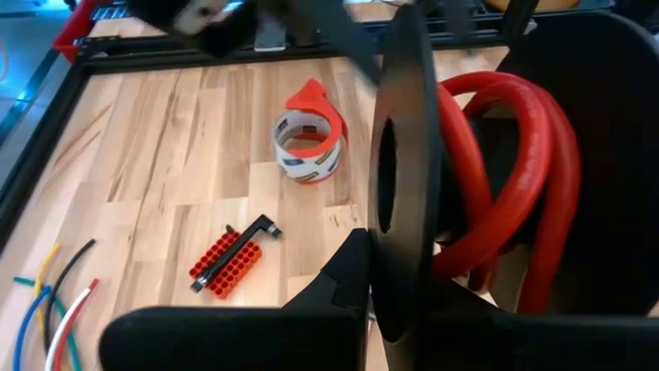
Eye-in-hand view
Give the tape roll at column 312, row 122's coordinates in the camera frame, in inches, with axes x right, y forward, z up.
(-1.0, 17.3, 3.5)
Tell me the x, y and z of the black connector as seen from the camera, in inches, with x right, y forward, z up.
(-3.0, 14.6, -1.6)
